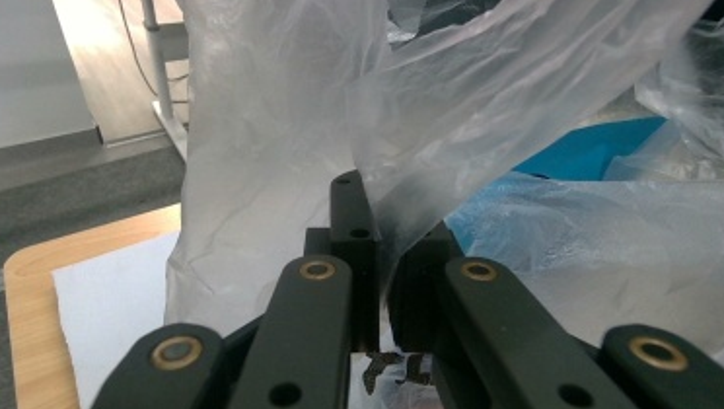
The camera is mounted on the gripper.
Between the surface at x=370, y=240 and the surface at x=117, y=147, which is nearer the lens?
The surface at x=370, y=240.
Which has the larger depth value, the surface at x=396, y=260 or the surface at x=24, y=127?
The surface at x=24, y=127.
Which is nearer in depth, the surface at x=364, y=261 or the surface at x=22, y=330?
The surface at x=364, y=261.
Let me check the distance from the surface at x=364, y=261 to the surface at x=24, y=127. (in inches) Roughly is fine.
69 inches.
